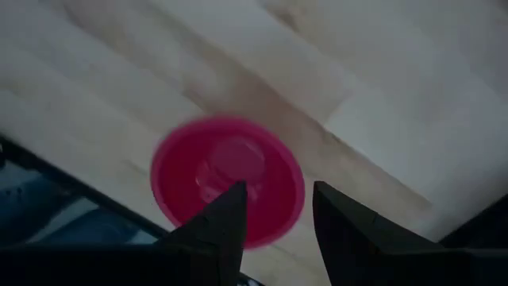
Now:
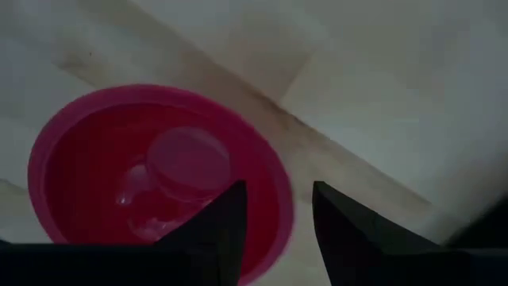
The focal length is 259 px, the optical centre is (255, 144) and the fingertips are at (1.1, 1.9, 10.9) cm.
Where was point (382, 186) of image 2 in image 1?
[393, 188]
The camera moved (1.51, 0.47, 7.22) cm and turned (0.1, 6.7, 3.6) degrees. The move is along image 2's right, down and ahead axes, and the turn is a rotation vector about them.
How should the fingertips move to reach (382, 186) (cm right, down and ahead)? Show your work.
In image 1: (393, 188)
Lens distortion: small
Without the rotation = (393, 188) rotated by (-0.1, -6.7, -3.6) degrees = (359, 179)
Disparity in x = 359 − 382 = -23 px
Pixels from centre = 359 − 255 = 104 px
Depth = (focal length × move right − pixels from centre × move ahead) / disparity = (259 × 1.51 − 104 × 7.22) / (-23) = (391.09 − 750.88) / (-23) = -359.79 / (-23) = 15.6 cm
Right of the camera = (x − centre x) × depth / focal length = (382 − 255) × 15.6 / 259 = 7.6 cm
Down from the camera = (y − centre y) × depth / focal length = (186 − 144) × 15.6 / 259 = 2.5 cm
Offset = (right, down, depth) − fingertips = (7.6, 2.5, 15.6) − (1.1, 1.9, 10.9) = (6.5, 0.6, 4.7) cm
Between the fingers? no
